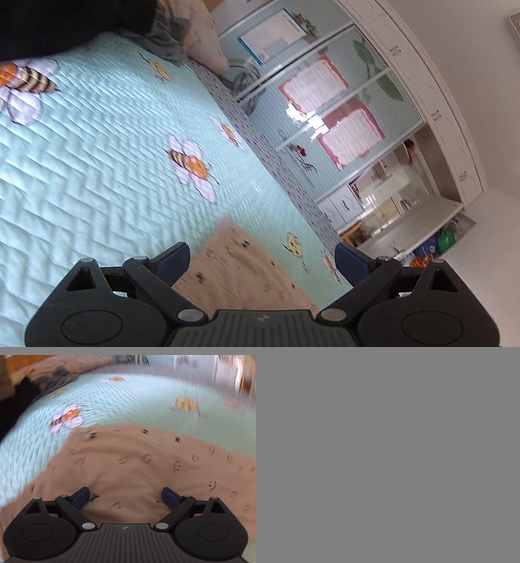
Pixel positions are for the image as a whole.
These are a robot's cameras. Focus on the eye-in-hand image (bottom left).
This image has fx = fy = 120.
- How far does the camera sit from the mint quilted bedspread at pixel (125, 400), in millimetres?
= 326
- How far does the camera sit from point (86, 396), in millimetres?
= 388
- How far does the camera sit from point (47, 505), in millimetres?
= 70
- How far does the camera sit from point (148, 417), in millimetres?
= 256
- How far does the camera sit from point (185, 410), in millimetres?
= 287
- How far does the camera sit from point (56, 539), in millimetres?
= 45
